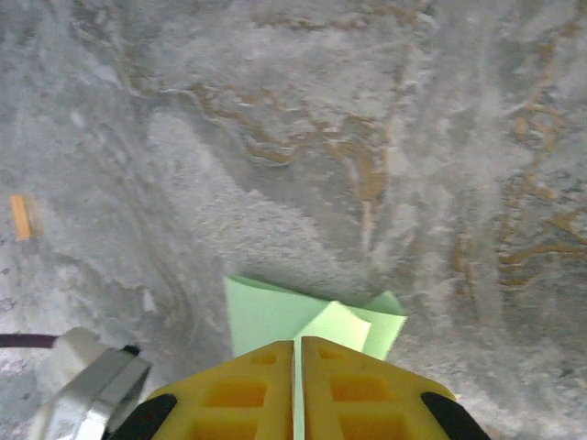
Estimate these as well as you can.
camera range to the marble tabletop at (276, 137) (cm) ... 14.7
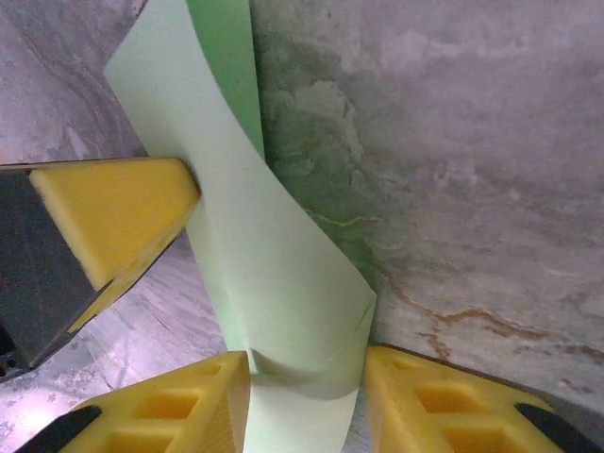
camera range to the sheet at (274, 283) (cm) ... 9.8
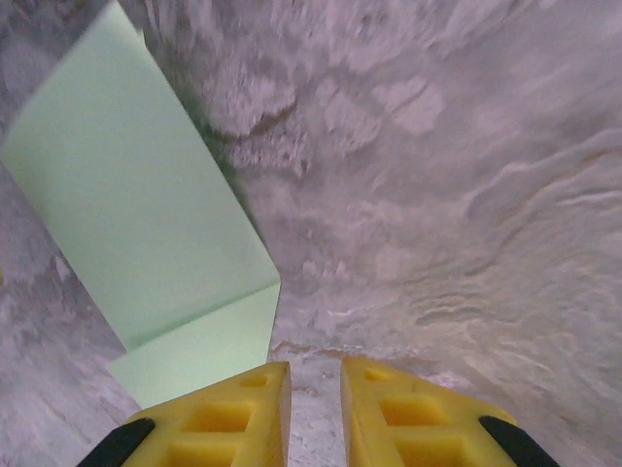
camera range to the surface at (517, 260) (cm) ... 7.9
